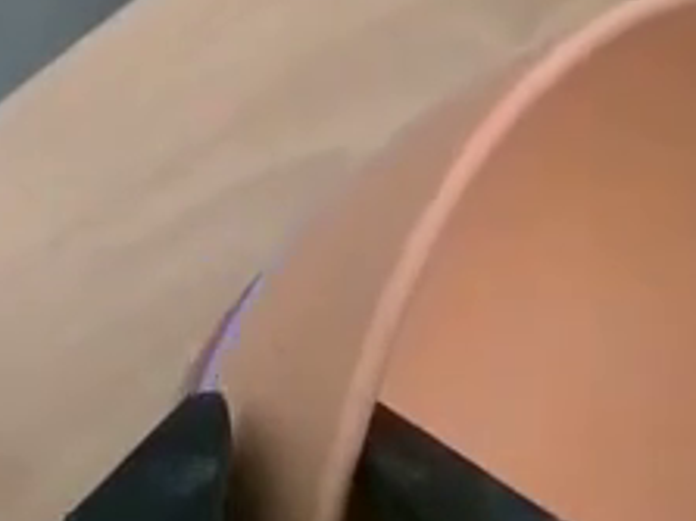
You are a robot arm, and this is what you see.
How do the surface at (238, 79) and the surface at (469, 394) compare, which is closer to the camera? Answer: I'd say the surface at (469, 394).
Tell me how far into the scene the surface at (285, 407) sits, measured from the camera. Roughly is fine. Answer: I'd say 10 cm.
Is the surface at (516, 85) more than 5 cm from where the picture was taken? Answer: Yes.
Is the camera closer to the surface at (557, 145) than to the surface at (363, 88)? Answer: Yes.
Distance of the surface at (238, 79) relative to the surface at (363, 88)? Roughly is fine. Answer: Straight line: 3 cm.
